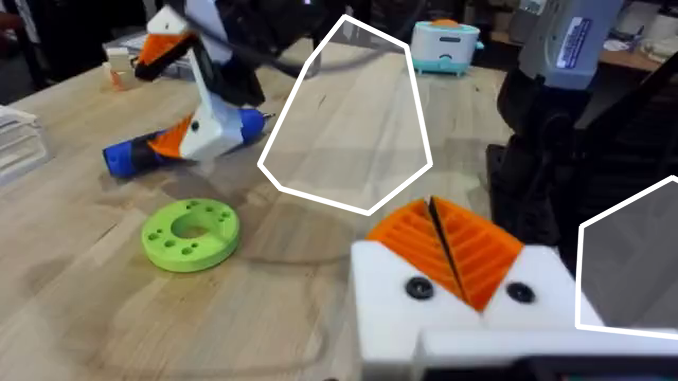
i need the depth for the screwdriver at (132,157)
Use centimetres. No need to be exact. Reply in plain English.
The distance from the camera to the screwdriver at (132,157) is 44 cm.

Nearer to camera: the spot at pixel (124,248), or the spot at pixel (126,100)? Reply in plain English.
Between the spot at pixel (124,248) and the spot at pixel (126,100), the one more in the foreground is the spot at pixel (124,248).

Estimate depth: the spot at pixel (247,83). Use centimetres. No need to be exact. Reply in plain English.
The depth of the spot at pixel (247,83) is 36 cm.

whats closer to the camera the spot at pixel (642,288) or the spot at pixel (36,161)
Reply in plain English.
For the spot at pixel (642,288) versus the spot at pixel (36,161), closer to the camera is the spot at pixel (642,288).

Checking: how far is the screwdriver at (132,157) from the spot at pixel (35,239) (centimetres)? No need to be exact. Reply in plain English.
The screwdriver at (132,157) and the spot at pixel (35,239) are 12 cm apart.

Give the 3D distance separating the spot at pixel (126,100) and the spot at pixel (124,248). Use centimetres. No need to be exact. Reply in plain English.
The vector from the spot at pixel (126,100) to the spot at pixel (124,248) has a length of 34 cm.

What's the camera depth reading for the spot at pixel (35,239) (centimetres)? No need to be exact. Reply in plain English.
The spot at pixel (35,239) lies at roughly 37 cm from the camera.

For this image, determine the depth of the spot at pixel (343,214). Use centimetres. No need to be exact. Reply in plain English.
Looking through the camera, the spot at pixel (343,214) is about 43 cm away.

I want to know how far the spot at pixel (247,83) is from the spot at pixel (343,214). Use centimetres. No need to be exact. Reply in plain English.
As the crow flies, the spot at pixel (247,83) to the spot at pixel (343,214) is 17 cm.

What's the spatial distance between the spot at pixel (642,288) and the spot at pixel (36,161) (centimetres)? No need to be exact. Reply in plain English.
The spot at pixel (642,288) and the spot at pixel (36,161) are 59 cm apart.

